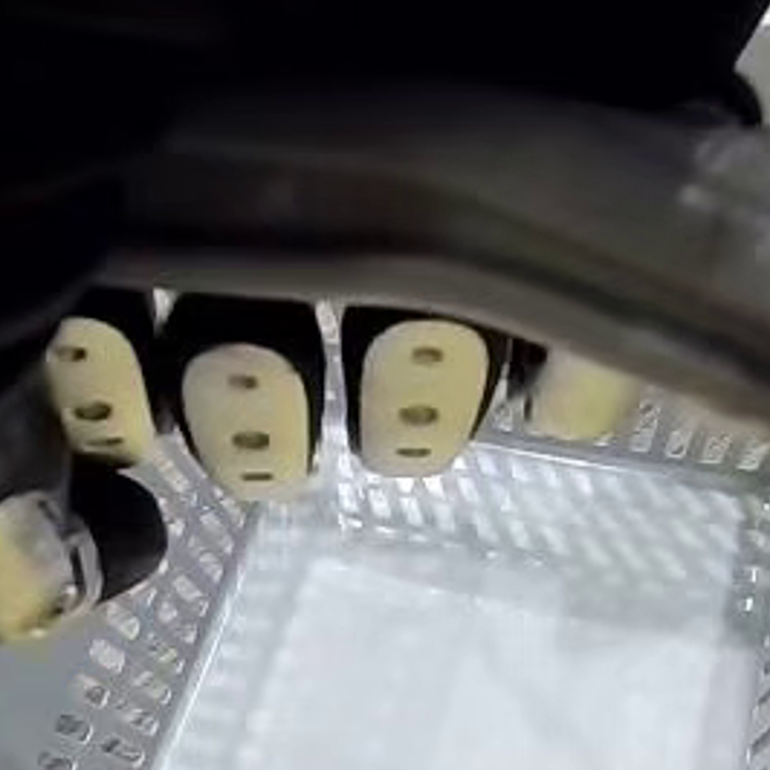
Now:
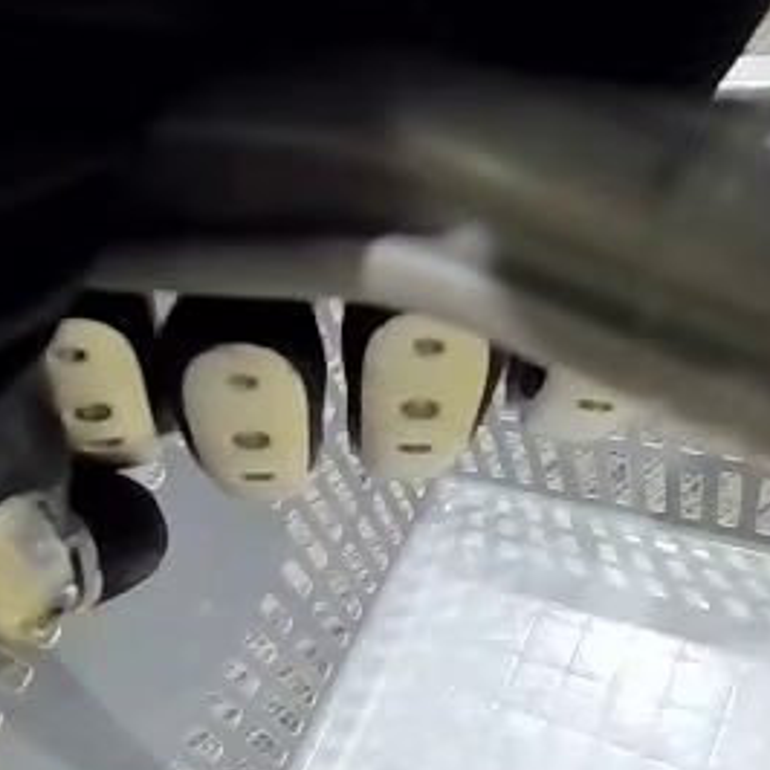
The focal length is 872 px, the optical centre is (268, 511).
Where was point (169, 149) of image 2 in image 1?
on the gripper
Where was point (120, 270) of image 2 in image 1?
on the gripper
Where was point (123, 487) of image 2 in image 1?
on the gripper
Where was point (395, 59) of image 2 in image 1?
on the gripper
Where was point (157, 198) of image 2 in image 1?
on the gripper
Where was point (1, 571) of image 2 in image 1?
on the gripper
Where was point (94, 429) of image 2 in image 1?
on the gripper
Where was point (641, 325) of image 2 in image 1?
on the gripper
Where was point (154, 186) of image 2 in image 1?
on the gripper
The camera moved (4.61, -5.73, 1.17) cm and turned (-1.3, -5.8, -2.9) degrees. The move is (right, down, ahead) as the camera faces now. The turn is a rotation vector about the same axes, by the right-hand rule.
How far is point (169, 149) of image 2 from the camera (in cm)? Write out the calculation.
In image 1: it moves with the camera, so can't triangulate
Depth ~ 6.1 cm
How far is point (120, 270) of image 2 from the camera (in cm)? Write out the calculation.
In image 1: it moves with the camera, so can't triangulate
Depth ~ 6.9 cm
